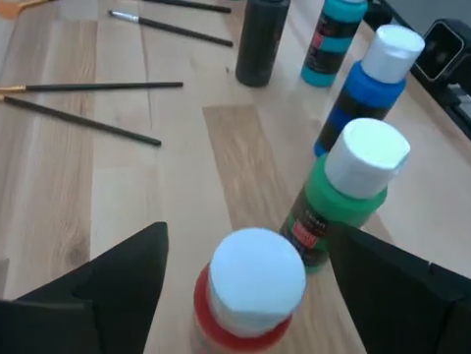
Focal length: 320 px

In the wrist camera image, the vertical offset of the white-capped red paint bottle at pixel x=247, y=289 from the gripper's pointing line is 0.2 cm down.
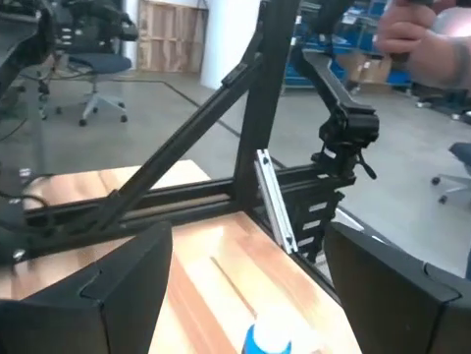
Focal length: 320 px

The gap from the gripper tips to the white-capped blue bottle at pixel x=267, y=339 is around 14.3 cm.
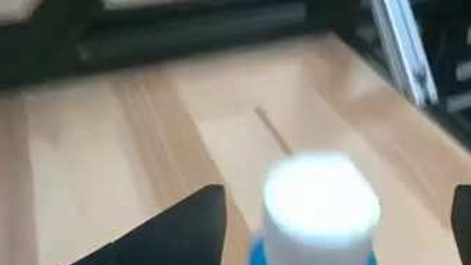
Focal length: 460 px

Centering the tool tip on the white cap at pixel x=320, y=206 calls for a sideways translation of 0.7 cm left.
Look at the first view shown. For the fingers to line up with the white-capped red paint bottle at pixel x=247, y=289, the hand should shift 0.4 cm left.
